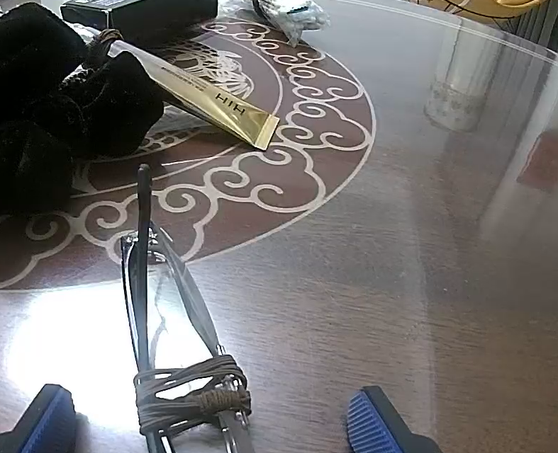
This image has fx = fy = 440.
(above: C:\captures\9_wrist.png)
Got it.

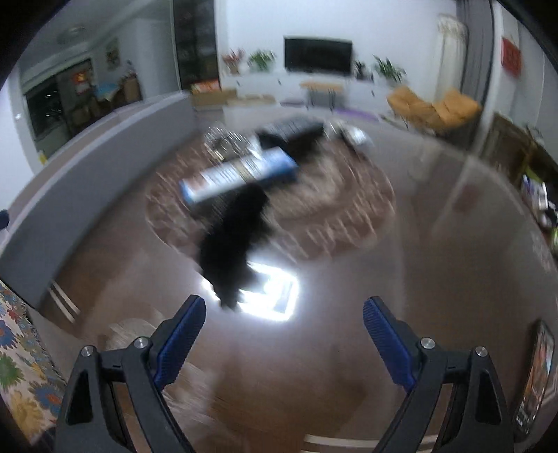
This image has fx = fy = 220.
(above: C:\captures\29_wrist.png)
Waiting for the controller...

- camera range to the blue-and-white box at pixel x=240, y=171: 22.2cm
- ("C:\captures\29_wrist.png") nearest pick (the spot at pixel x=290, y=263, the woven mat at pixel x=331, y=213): The spot at pixel x=290, y=263
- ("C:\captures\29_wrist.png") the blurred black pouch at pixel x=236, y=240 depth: 17.9cm
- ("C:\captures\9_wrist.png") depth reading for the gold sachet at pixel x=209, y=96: 18.7cm
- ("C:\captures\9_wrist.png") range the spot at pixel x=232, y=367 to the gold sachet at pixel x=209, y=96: 12.6cm
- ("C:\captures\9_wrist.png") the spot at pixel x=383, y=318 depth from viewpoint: 13.0cm
